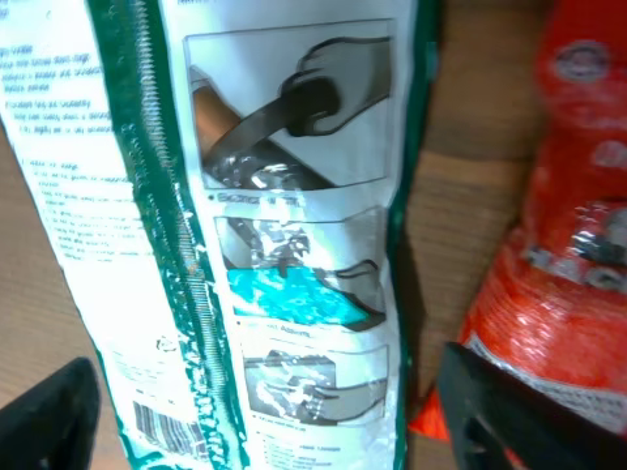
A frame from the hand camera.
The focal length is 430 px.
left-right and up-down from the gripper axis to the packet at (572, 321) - 7.7 cm to the right, 0.9 cm up
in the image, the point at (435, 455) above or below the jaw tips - below
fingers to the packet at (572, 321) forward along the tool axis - 1.3 cm
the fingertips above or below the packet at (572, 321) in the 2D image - below
